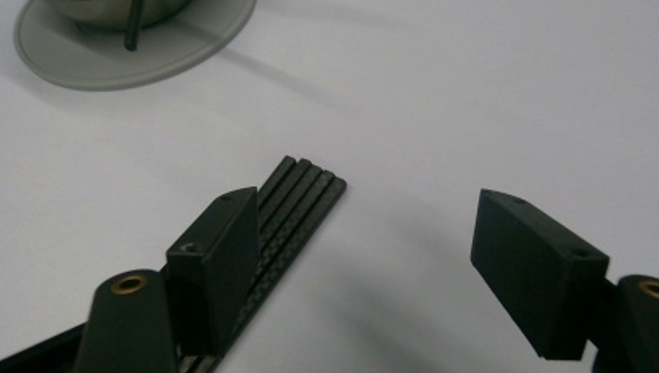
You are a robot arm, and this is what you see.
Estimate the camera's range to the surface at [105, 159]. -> 17.8 cm
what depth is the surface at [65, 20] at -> 23.0 cm
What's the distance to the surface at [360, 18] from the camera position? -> 22.3 cm
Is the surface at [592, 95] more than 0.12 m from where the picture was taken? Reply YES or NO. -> YES
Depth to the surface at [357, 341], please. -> 13.1 cm
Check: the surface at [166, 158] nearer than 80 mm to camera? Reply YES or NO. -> NO
